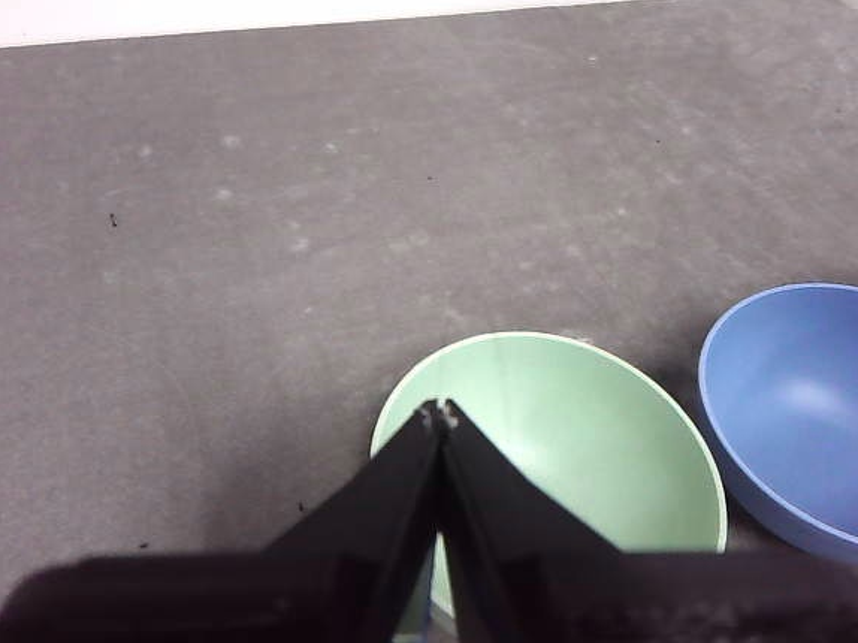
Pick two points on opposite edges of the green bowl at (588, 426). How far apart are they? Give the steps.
Actual size: about 14.5 cm
Edges: (410, 372), (723, 491)
Size in the image = sqrt((723 - 410)^2 + (491 - 372)^2) = 335 px
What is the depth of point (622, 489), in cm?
33.5
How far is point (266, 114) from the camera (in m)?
0.62
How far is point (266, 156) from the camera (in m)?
0.57
